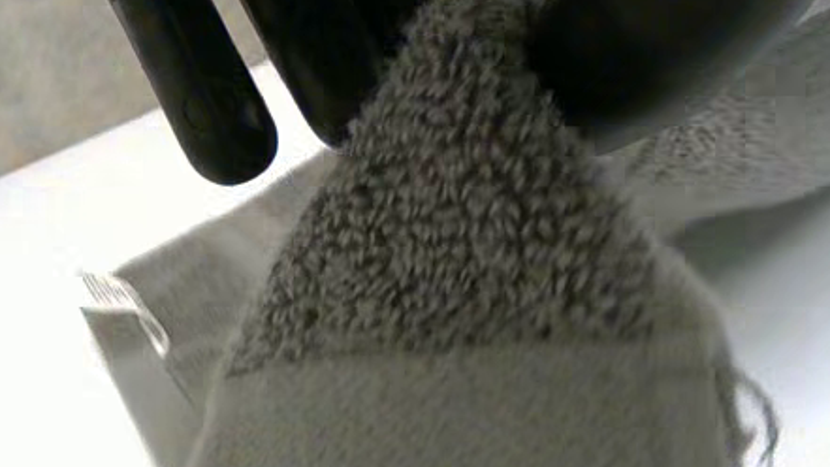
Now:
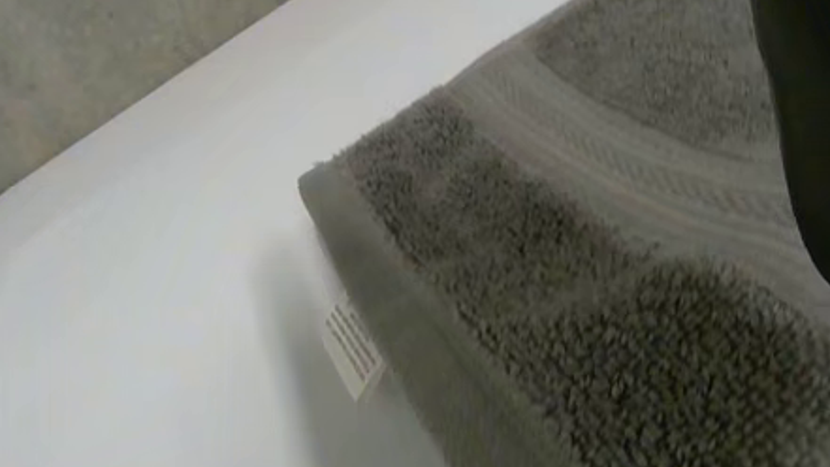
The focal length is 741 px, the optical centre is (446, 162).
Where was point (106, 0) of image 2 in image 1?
[106, 32]
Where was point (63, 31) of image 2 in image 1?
[59, 52]
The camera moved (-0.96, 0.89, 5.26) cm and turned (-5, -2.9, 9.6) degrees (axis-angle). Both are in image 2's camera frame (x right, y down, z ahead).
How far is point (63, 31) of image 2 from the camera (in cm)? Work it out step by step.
Same point in image 1: (59, 52)
Lens distortion: small
Corrected for the turn = (59, 52) rotated by (5, 2.9, -9.6) degrees = (83, 52)
Parallax in y = 52 - 31 = 21 px
Pixels from centre = 52 - 162 = -110 px
Depth = (focal length * move down - pixels from centre * move ahead) / parallax = (741 * 0.89 - (-110) * 5.26) / 21 = (659.49 - (-578.6)) / 21 = 1238.09 / 21 = 59.0 cm
